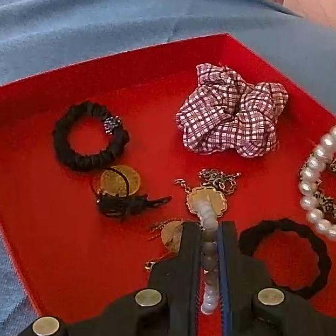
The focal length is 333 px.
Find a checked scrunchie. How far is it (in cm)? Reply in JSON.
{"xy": [234, 118], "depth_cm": 22.3}
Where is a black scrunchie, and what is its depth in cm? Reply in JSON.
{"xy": [91, 136], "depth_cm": 21.8}
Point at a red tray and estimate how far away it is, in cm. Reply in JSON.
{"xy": [13, 131], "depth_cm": 20.2}
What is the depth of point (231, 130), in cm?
21.7
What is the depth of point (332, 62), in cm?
39.3
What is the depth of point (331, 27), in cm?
49.7
